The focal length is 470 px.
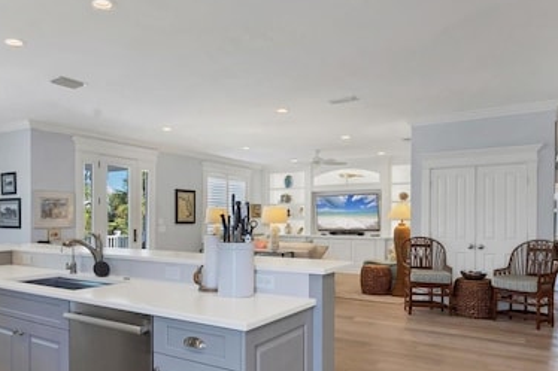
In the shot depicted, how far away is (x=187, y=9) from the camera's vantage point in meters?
3.09

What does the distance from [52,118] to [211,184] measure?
4332mm

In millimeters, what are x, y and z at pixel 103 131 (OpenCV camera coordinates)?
(-2731, -826, 7047)

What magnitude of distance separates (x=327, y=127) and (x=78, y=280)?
4.85 metres

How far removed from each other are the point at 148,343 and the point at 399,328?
159 inches

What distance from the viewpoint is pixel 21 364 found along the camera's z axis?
97.0 inches

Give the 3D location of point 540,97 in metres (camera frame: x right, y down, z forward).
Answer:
(2.90, -0.96, 5.73)

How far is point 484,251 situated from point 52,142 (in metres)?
6.07

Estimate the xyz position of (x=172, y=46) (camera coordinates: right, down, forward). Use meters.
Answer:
(-0.86, -1.09, 3.72)

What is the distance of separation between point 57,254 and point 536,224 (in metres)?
5.46

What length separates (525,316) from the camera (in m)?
6.09

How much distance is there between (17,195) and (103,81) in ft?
9.35

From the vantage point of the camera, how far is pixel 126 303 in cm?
207

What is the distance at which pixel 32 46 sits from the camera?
3574mm

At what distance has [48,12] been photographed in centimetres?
302

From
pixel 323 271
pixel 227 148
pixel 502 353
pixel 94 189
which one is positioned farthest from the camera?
pixel 227 148

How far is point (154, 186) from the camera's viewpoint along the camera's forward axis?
27.2ft

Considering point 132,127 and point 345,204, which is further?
point 345,204

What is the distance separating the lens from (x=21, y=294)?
252 centimetres

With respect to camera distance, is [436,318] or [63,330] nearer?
[63,330]

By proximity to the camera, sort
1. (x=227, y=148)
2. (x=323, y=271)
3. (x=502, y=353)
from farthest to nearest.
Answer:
(x=227, y=148)
(x=502, y=353)
(x=323, y=271)

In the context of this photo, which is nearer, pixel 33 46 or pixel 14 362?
pixel 14 362

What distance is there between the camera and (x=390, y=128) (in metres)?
7.36
